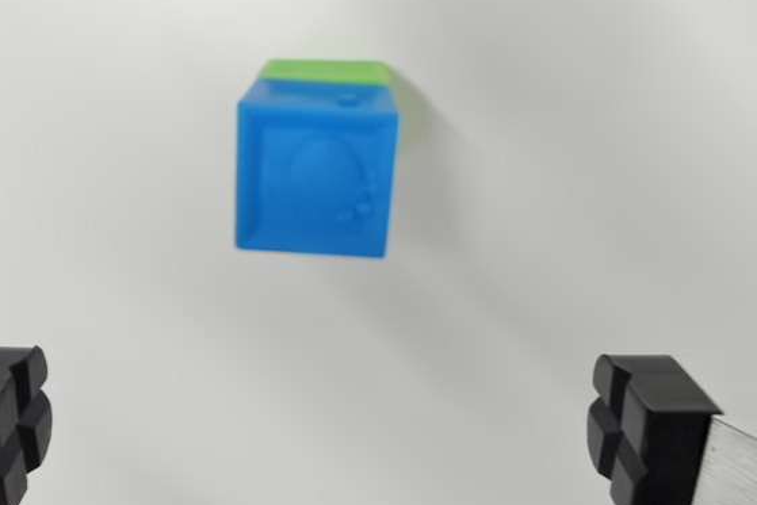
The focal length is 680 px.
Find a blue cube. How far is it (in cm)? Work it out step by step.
Location: (316, 153)
Opposite edges: (239, 158), (393, 168)
Size in pixels = √((393 - 239)² + (168 - 158)²) = 154 px
Real size ≈ 5.3 cm
Distance = focal length · real size / size in pixels = 680 · 5.3 / 154 = 23.4 cm
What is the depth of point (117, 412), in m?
0.38
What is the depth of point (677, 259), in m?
0.36
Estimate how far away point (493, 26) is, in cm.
32.6
